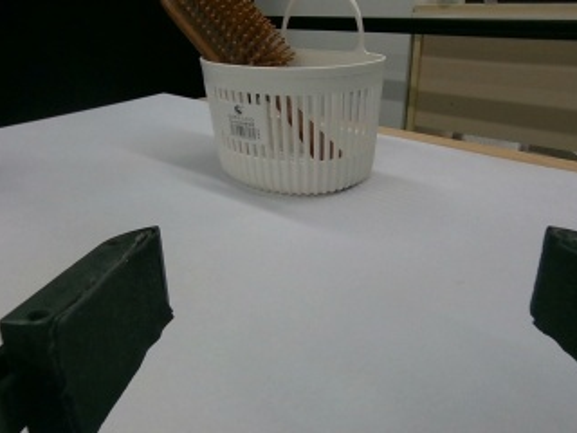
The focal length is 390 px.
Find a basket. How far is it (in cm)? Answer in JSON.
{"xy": [293, 112], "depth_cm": 28.5}
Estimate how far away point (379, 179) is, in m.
0.354
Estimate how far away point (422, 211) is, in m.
0.298
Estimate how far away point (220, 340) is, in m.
0.188
